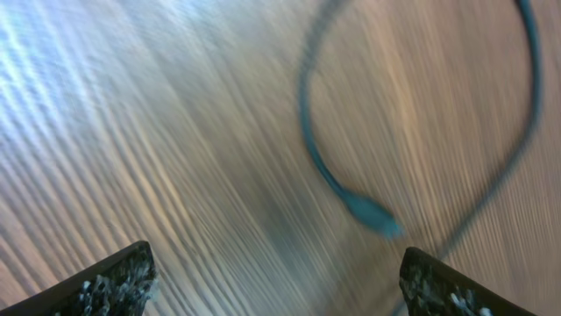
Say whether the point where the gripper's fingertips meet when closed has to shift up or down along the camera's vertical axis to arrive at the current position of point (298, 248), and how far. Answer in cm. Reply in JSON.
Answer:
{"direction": "down", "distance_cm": 2.0}

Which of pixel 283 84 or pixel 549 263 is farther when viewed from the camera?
pixel 549 263

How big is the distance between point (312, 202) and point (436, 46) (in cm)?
10.7

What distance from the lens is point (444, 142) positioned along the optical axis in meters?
0.165

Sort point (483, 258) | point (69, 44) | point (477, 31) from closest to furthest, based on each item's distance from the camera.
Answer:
point (69, 44) → point (477, 31) → point (483, 258)

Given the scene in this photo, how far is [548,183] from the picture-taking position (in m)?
0.182

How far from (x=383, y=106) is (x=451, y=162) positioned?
5.8 cm

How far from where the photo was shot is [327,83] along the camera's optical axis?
0.148 meters

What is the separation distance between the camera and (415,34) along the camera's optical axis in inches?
5.79

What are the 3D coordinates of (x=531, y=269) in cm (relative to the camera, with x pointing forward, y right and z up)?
(20.0, 17.8, -7.9)

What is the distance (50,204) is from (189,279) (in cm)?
8.3

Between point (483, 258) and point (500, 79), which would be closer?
point (500, 79)

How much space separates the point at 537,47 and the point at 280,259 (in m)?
0.189

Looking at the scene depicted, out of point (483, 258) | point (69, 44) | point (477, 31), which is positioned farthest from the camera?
point (483, 258)

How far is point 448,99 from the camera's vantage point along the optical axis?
0.159 metres

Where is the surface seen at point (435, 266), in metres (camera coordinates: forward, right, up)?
(0.078, 0.043, -0.030)

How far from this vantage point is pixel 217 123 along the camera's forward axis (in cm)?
14.5

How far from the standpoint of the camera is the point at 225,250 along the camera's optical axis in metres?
0.164

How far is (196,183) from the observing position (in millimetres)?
152

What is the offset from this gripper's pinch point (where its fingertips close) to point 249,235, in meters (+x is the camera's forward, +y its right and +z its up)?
(0.068, -0.017, -0.010)

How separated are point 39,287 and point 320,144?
174 millimetres

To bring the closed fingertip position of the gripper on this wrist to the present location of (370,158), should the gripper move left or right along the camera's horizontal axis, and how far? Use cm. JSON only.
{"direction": "right", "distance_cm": 5.2}

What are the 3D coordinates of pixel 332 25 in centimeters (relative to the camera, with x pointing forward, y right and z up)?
(14.1, 2.6, 6.6)

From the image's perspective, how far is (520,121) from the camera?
168 mm

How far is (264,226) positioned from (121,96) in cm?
10.0

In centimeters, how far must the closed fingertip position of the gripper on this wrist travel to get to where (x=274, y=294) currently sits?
9.5
